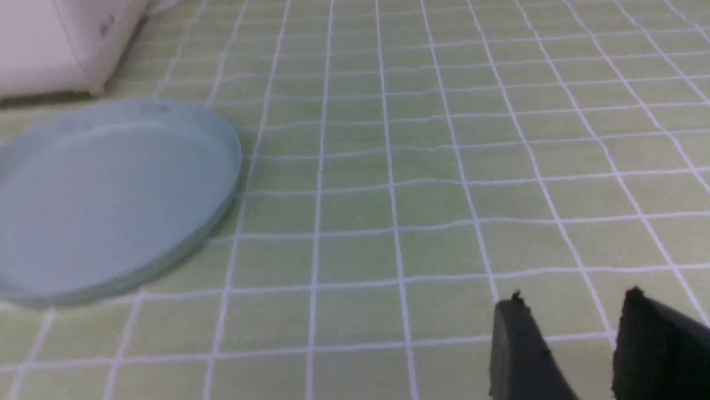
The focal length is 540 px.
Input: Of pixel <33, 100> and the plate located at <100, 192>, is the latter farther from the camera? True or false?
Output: false
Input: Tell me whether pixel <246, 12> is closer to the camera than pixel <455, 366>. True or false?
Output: false
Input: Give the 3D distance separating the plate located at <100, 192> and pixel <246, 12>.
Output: The distance is about 0.308 m.
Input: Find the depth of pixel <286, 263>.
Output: The depth is 0.311 m.
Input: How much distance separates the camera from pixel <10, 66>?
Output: Approximately 0.427 m.
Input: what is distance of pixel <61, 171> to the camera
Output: About 0.393 m.
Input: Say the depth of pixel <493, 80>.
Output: That's 0.439 m.
